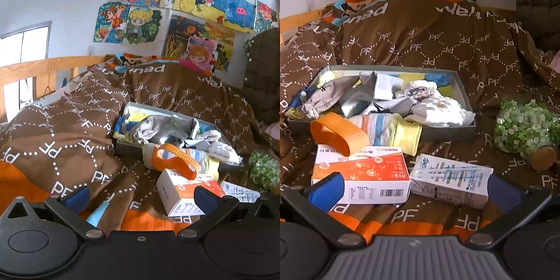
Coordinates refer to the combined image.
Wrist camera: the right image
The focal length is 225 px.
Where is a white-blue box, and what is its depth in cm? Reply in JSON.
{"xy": [450, 178], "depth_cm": 29.9}
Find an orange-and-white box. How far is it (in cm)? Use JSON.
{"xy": [361, 176], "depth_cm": 27.3}
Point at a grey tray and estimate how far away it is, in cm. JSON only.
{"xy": [443, 132], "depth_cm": 38.1}
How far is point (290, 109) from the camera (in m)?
0.391
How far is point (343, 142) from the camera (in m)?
0.294
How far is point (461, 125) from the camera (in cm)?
38.2
